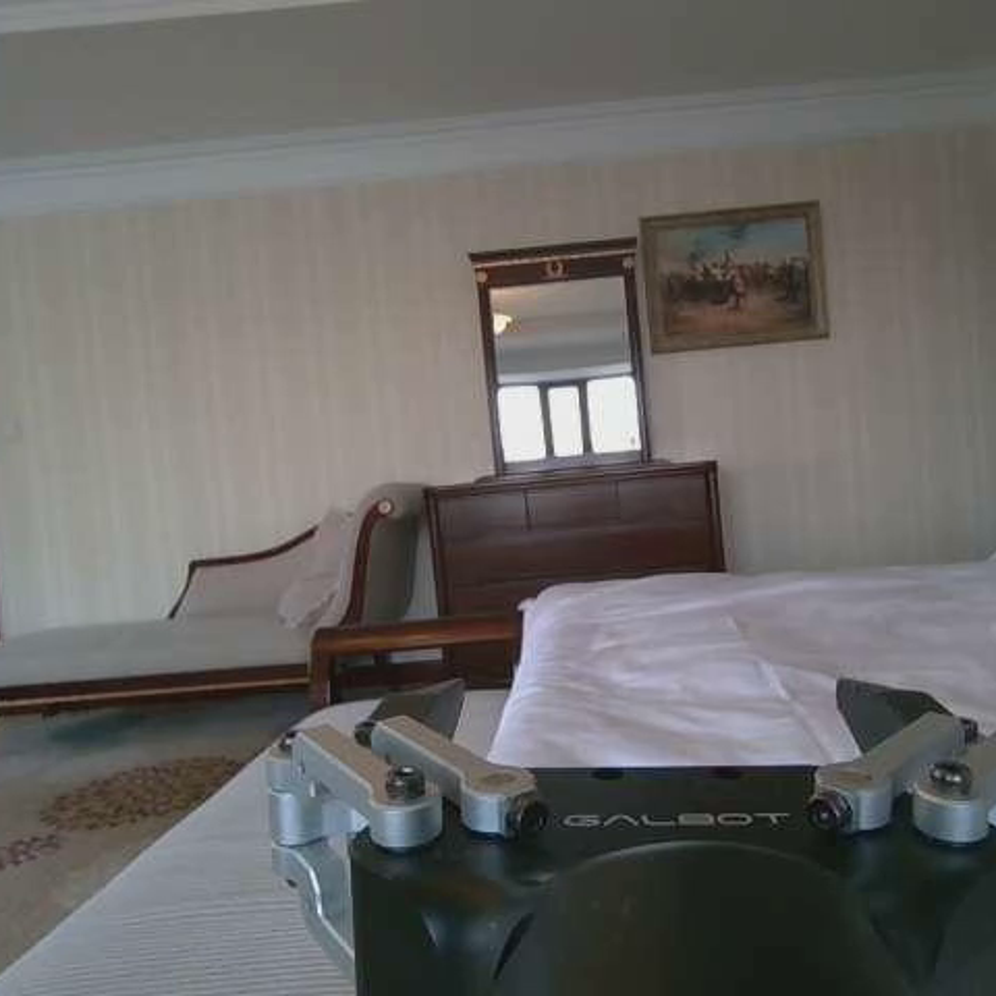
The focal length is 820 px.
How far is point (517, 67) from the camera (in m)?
3.166
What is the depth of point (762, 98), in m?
3.571
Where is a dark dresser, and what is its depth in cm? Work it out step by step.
Position in the image: (513, 538)
Edge pixels: (434, 551), (718, 519)
Span in pixels = sqrt((718 - 434)^2 + (551 - 519)^2) = 286 px
Physical span ≈ 111.8 cm
Depth = focal length * physical span / span in pixels = 820 * 111.8 / 286 = 320.5 cm
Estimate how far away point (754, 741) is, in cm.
69.7
